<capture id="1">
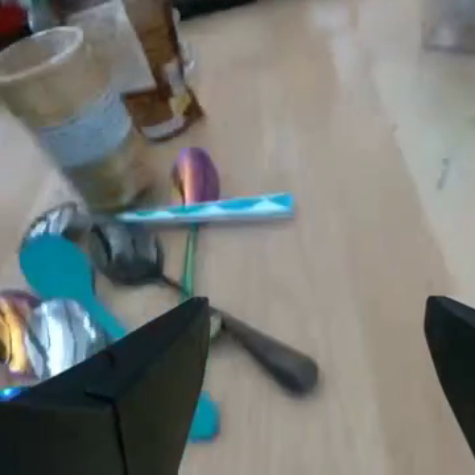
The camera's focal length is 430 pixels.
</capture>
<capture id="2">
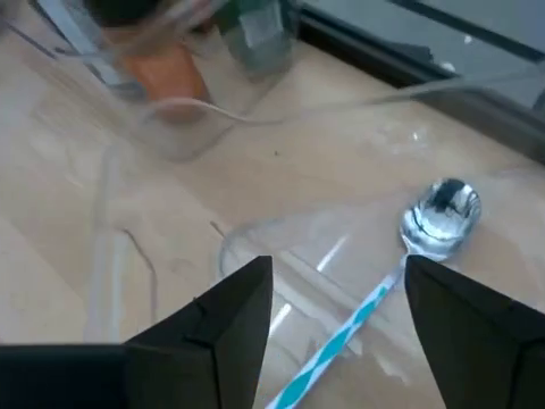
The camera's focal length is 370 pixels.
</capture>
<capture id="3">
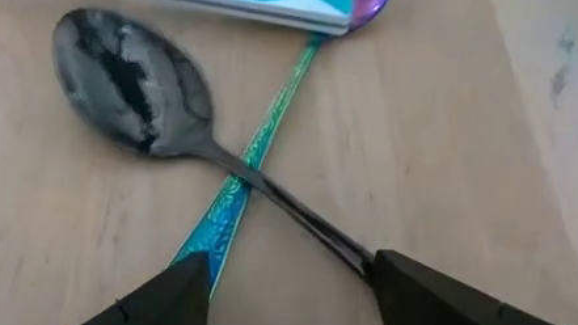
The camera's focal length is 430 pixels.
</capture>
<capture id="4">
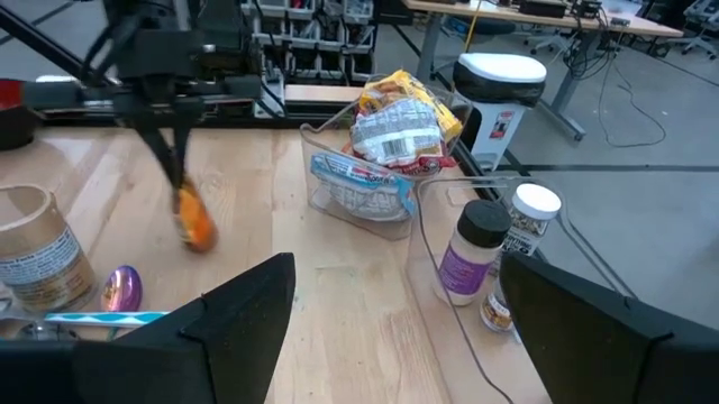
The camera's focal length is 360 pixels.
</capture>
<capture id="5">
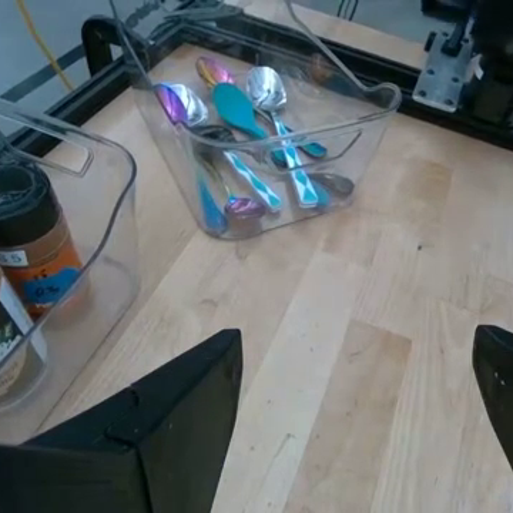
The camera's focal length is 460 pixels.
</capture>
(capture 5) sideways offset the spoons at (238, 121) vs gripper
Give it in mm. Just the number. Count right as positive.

-84

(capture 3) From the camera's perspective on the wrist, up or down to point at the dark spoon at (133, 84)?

up

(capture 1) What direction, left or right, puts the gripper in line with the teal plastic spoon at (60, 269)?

left

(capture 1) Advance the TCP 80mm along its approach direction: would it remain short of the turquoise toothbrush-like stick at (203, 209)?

yes

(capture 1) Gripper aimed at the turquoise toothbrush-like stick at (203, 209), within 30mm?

no

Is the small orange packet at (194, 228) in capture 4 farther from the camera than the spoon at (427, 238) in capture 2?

yes

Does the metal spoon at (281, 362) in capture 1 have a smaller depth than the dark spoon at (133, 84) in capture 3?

no

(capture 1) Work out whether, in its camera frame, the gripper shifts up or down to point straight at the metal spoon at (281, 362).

down

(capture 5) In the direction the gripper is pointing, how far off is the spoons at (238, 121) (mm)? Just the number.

371

